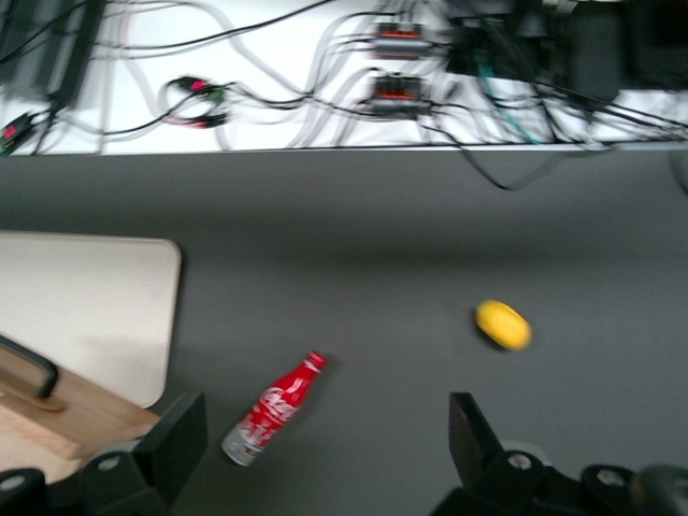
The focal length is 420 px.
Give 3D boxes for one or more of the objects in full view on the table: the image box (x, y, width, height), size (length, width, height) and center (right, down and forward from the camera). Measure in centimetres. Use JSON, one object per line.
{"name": "yellow lemon", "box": [475, 300, 57, 50], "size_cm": [9.0, 5.3, 3.9], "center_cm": [24.1, 10.4, 62.8]}

